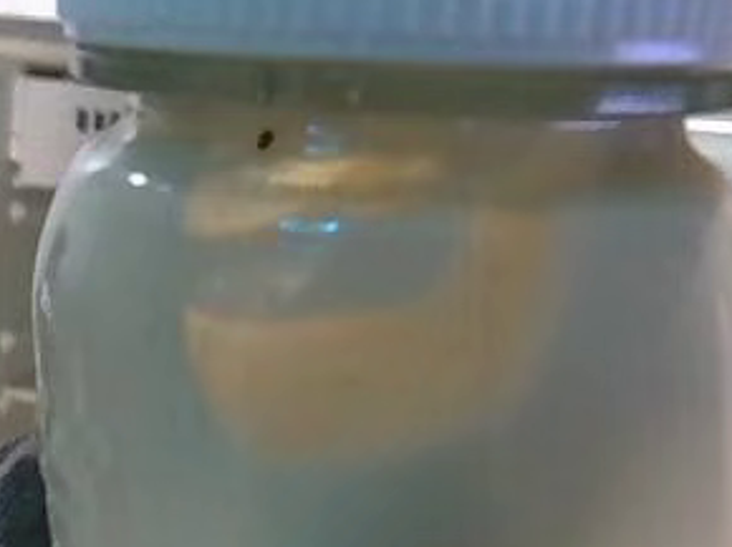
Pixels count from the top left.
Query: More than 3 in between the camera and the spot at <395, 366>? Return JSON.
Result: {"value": false}
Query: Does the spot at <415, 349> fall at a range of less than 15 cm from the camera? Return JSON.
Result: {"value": true}
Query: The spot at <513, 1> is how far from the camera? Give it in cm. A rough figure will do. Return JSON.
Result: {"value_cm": 6}
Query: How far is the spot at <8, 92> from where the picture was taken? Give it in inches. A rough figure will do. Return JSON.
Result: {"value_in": 35}
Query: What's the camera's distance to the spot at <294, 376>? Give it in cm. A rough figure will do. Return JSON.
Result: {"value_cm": 6}
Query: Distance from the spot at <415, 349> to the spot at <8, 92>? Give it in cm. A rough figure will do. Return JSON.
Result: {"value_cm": 91}
